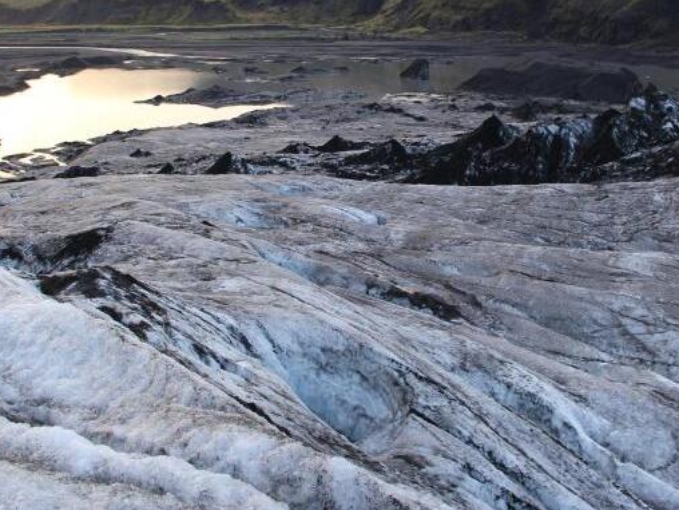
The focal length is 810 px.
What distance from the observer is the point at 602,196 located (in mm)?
32827

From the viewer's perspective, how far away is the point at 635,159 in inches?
1498

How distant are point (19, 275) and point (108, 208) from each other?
41.0 feet

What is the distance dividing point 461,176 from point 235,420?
98.3ft

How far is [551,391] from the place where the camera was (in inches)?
715

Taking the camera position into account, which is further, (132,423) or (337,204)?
(337,204)

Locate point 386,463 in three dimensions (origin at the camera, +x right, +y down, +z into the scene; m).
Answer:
(0.73, 3.22, 12.56)

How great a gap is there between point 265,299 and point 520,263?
36.7 ft

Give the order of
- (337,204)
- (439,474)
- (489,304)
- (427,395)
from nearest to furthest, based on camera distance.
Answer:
(439,474) < (427,395) < (489,304) < (337,204)

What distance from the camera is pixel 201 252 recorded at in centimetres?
2238

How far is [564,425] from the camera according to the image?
17.2 metres

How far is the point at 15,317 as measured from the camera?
13.0 metres

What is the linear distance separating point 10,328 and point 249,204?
18.0 metres

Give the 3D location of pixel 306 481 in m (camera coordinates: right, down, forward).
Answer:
(-0.42, 2.86, 10.26)

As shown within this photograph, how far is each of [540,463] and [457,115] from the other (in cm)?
6740

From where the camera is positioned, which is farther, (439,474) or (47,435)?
(439,474)

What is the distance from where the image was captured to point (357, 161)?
45513mm

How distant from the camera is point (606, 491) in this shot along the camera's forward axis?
50.2 ft

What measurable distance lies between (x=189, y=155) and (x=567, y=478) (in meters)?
45.7

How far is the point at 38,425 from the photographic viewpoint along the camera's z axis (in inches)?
439

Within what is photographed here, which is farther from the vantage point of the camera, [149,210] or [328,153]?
[328,153]

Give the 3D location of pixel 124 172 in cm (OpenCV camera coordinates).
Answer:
(-1365, -527, 5123)

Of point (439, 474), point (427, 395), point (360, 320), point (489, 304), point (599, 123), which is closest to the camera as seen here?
point (439, 474)
